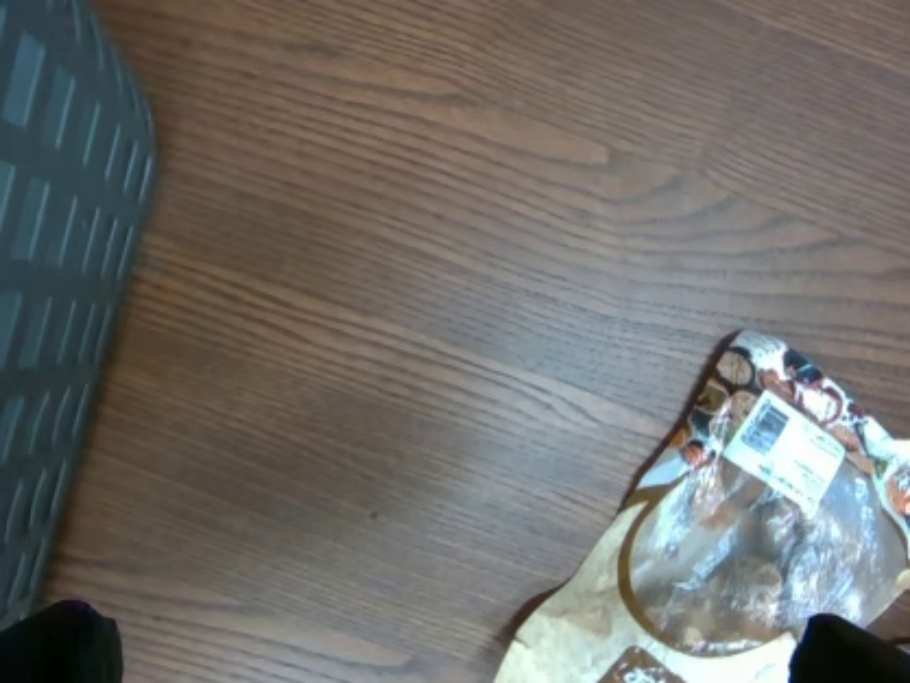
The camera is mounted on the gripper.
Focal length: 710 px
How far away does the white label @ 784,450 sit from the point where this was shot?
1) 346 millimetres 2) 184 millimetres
1)
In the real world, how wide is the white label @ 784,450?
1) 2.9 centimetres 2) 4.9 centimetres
2)
